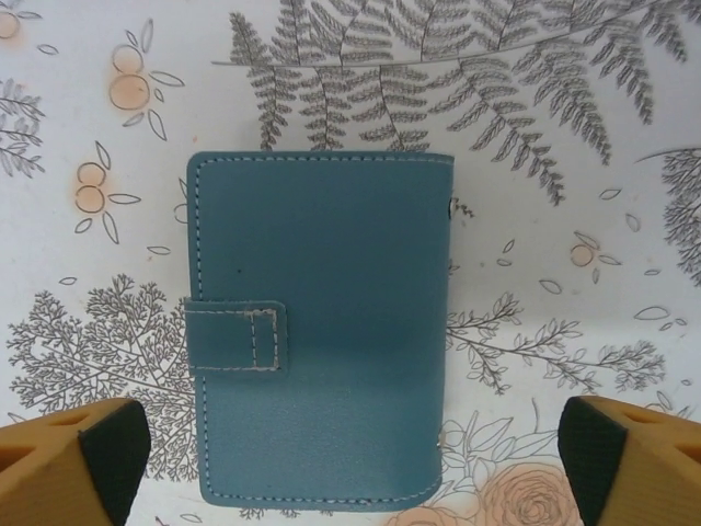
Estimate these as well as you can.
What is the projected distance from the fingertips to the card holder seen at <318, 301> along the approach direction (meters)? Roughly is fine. Around 0.03 meters to go.
